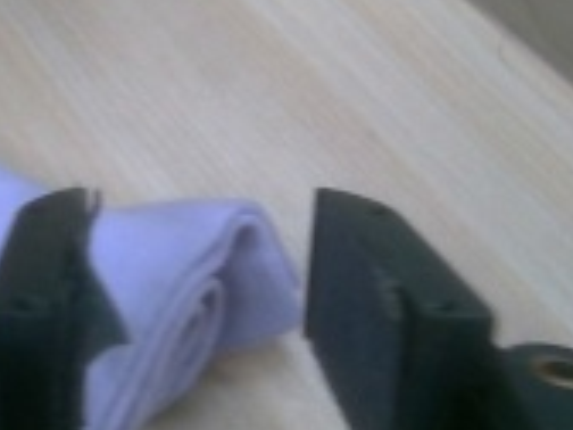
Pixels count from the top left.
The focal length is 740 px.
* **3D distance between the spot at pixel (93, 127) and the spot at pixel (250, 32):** 4.6 cm
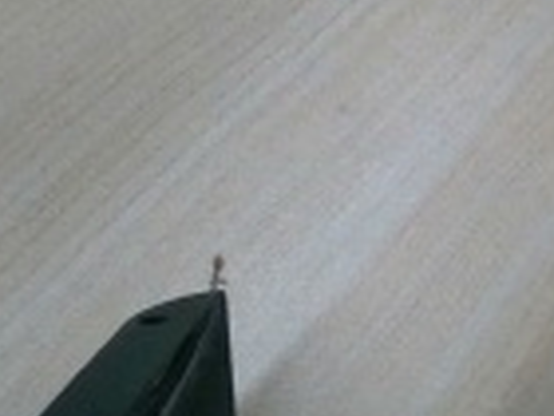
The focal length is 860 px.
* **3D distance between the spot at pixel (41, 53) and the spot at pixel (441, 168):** 6.4 cm
